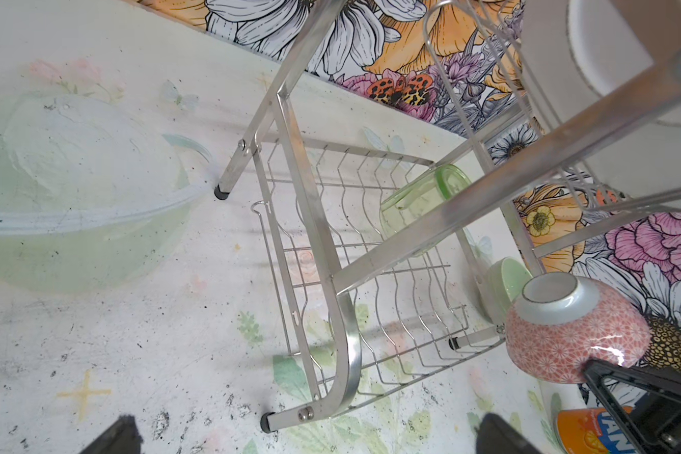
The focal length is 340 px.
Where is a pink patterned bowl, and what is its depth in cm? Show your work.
Pixel: (572, 321)
Edges: (565, 383), (590, 279)
Size in pixels = √((590 − 565)² + (383 − 279)²) = 107 px
Physical size ≈ 9.3 cm
Distance = focal length × physical size / size in pixels = 340 × 9.3 / 107 = 29.6 cm
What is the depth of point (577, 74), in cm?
18.3
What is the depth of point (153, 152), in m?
0.36
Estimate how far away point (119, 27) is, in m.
0.41
